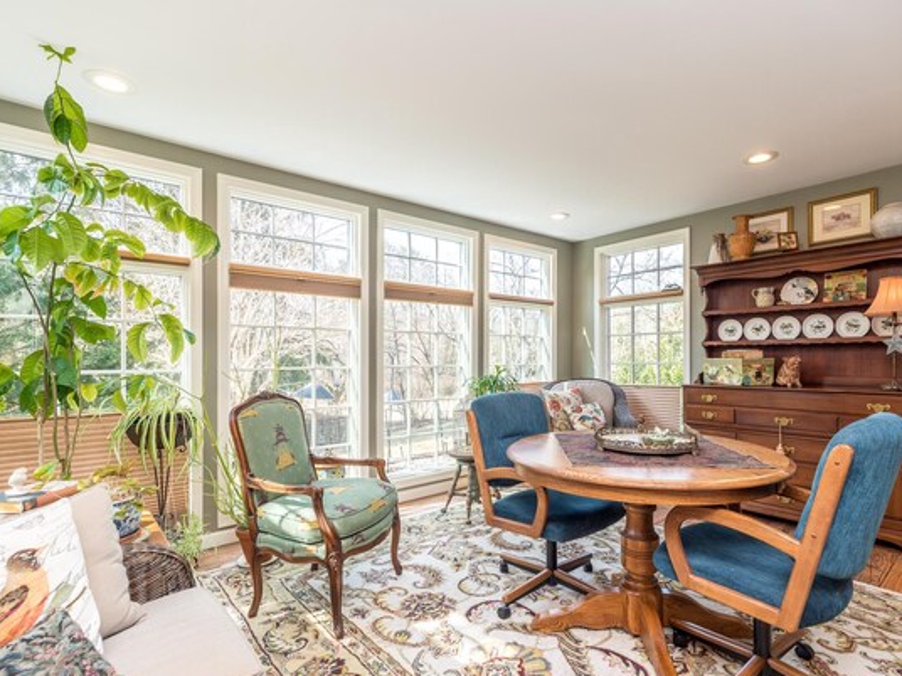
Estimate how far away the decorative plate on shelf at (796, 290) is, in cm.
378.7
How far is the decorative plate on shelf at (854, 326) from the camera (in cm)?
354.7
